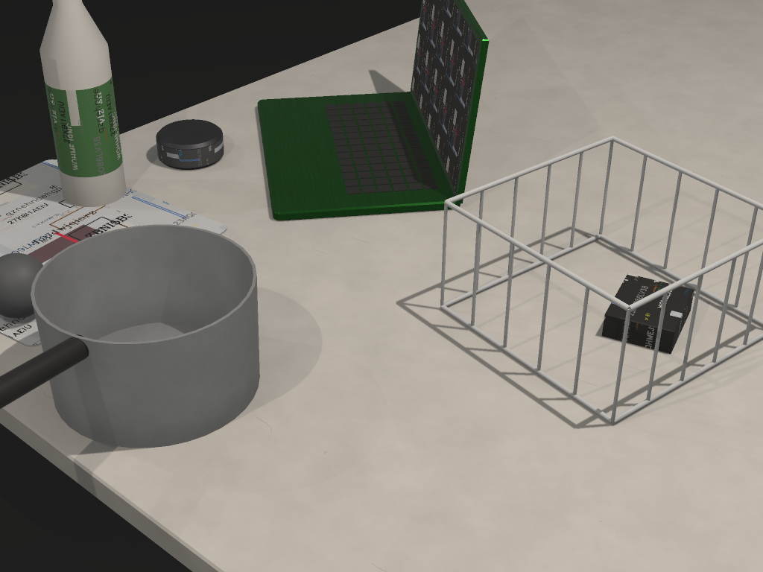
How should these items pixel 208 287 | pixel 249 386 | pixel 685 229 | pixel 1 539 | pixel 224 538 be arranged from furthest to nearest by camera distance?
1. pixel 1 539
2. pixel 685 229
3. pixel 208 287
4. pixel 249 386
5. pixel 224 538

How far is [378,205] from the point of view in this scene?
4.525 ft

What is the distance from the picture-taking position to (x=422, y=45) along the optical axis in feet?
5.213

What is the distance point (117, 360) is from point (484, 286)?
1.417ft

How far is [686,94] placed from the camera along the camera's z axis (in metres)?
1.690

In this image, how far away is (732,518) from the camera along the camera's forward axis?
959 millimetres

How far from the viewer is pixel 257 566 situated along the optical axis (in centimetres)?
91.1

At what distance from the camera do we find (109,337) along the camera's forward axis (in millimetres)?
1162

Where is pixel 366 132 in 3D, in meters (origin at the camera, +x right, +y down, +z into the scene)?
(-0.019, -0.203, 1.545)

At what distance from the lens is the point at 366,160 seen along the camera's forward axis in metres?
1.477

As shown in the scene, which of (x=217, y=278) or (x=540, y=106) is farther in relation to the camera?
(x=540, y=106)

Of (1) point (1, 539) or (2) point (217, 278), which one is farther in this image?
(1) point (1, 539)

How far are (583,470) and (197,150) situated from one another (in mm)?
695

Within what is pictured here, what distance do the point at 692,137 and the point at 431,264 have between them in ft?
1.610

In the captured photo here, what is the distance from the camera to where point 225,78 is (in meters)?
3.496

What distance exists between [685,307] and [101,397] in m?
0.579

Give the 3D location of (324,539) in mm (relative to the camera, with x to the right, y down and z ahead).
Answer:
(-46, 204, 936)
